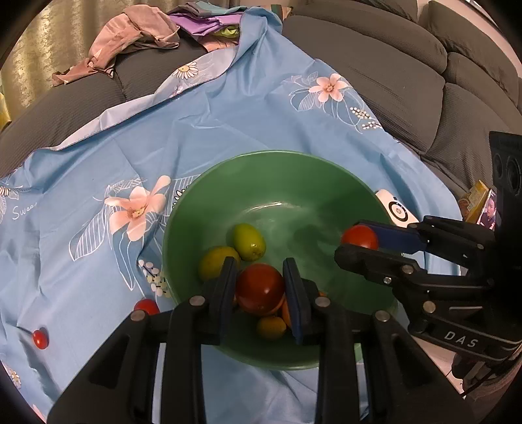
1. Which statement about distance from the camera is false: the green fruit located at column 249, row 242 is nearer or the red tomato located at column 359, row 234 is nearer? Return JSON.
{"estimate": "the green fruit is nearer"}
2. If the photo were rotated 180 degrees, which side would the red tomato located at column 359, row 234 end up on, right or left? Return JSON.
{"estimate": "left"}
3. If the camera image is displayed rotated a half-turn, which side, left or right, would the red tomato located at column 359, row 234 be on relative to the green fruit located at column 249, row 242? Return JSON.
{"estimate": "left"}
